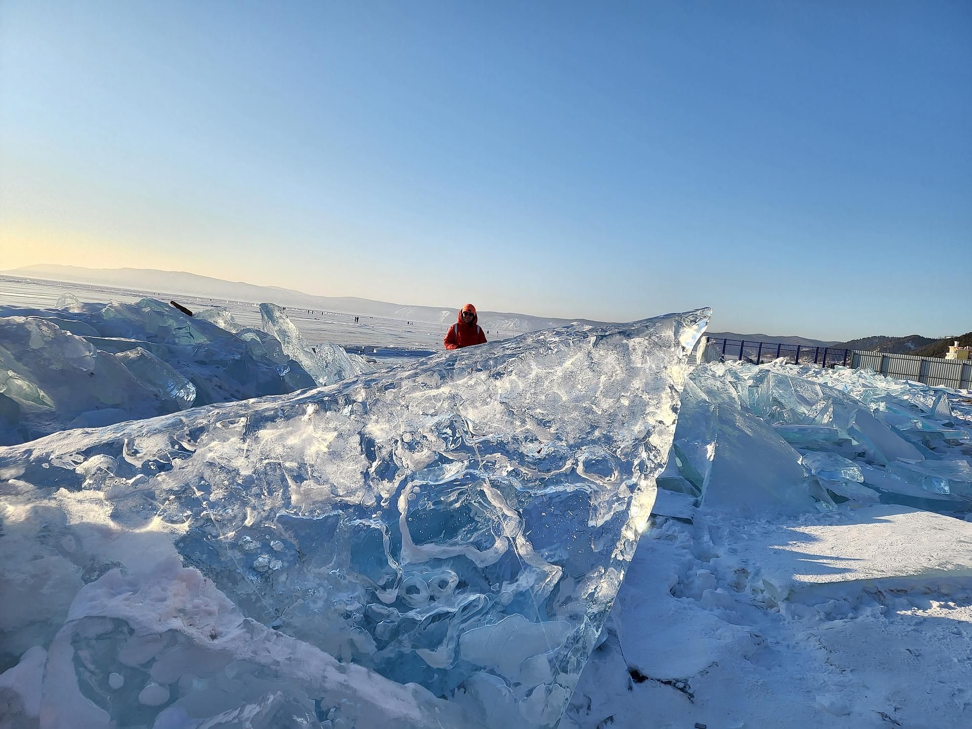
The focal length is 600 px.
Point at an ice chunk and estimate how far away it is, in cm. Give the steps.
Pixel: (755, 469)
Edges: (717, 421), (798, 512)
Apparent size = √((798 - 717)² + (512 - 421)²) = 122 px
Physical size ≈ 94.8 cm
Distance = focal length × physical size / apparent size = 600 × 94.8 / 122 = 466.2 cm
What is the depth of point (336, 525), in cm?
256.8
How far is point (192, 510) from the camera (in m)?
2.48
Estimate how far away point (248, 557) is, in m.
2.48
